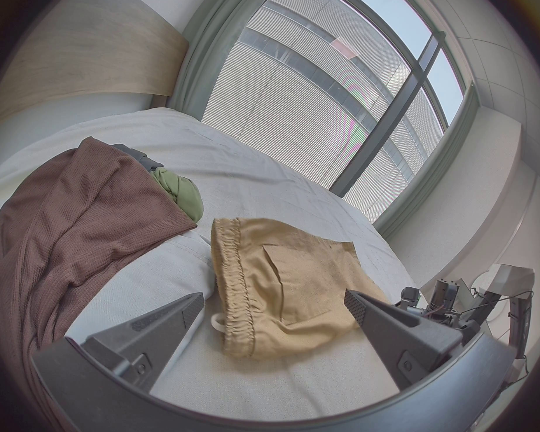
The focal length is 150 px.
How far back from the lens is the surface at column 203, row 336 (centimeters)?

~13 centimeters.

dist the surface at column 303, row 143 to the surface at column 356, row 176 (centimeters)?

~60 centimeters.

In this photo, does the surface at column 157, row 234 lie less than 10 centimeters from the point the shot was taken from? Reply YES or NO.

NO.

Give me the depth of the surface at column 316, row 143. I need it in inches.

~46 inches.

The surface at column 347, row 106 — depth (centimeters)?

~100 centimeters.

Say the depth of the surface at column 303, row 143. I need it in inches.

~45 inches.

